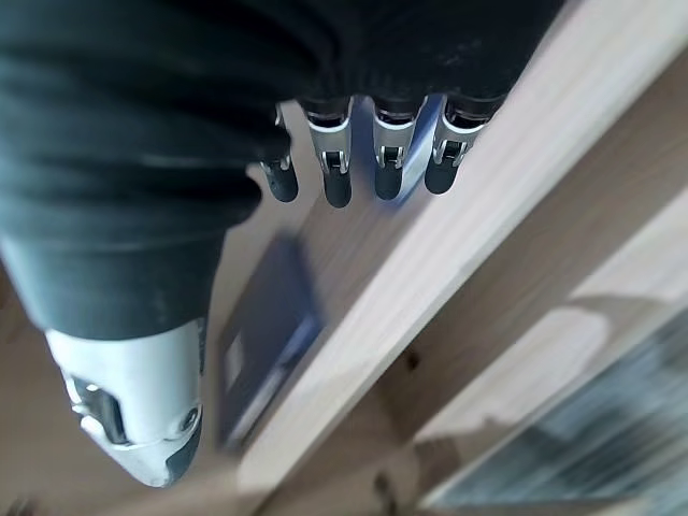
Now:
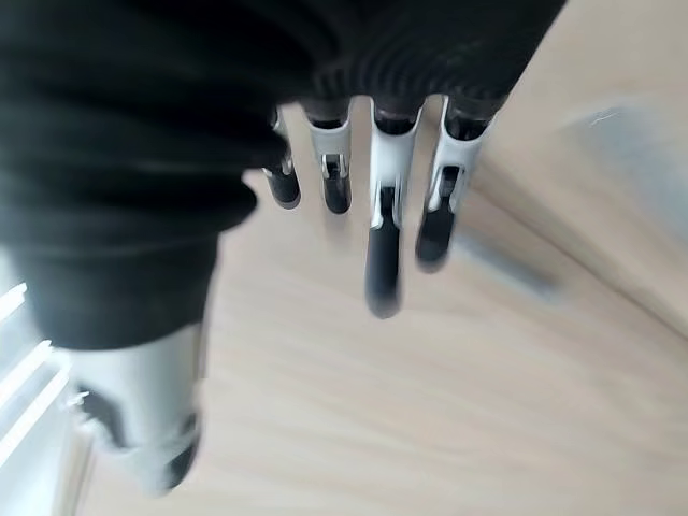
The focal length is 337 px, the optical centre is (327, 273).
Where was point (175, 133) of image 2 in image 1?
on the gripper
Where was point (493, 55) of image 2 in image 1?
on the gripper
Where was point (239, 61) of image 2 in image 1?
on the gripper
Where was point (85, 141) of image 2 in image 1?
on the gripper
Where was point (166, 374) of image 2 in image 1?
on the gripper
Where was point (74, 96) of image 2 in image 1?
on the gripper
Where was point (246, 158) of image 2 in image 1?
on the gripper
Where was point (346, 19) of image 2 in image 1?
on the gripper
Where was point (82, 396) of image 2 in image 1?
on the gripper
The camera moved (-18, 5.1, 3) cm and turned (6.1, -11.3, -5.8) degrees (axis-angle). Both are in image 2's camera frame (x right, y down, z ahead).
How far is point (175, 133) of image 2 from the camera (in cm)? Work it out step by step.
In image 1: it moves with the camera, so can't triangulate
Depth by eye: about 4.9 cm
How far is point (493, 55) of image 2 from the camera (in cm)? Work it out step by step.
In image 1: it moves with the camera, so can't triangulate
Depth by eye: about 6.7 cm
